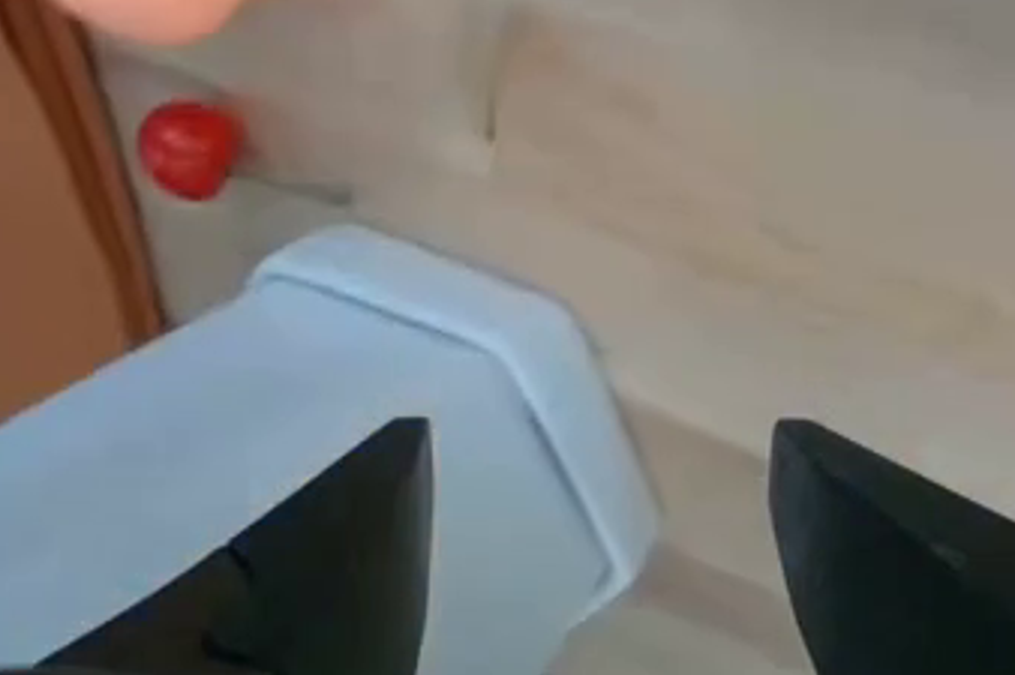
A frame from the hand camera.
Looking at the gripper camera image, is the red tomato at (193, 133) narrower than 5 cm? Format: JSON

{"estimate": true}

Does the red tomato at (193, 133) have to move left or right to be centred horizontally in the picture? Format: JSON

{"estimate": "right"}

